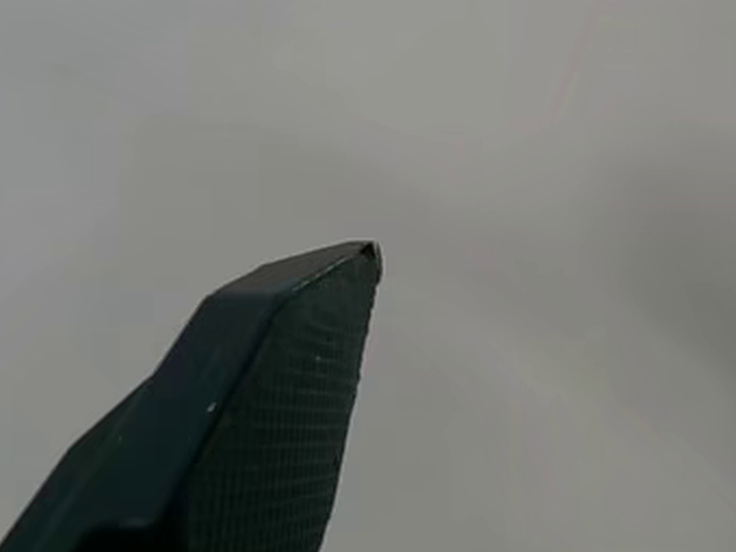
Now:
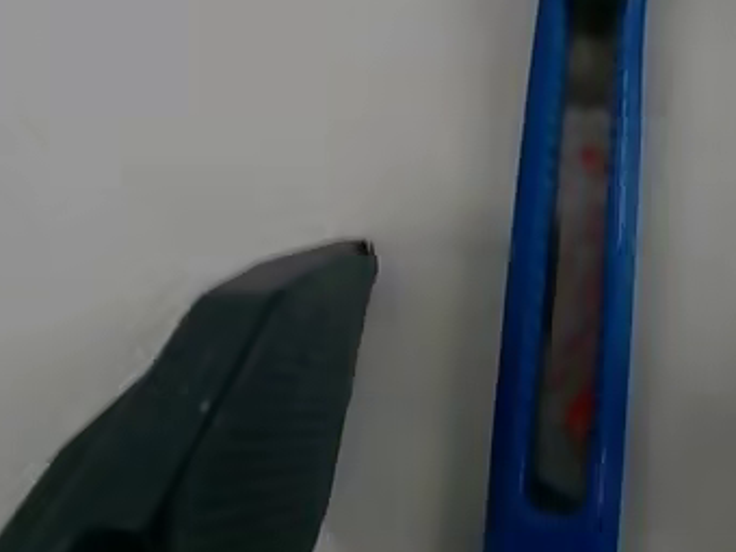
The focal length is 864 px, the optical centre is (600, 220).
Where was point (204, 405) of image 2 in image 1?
on the gripper
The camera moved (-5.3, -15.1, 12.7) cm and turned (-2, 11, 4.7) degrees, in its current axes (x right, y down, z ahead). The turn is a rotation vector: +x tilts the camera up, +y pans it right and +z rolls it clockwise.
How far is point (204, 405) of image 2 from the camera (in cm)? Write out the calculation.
Match in image 1: it moves with the camera, so can't triangulate
Depth ~ 6.2 cm
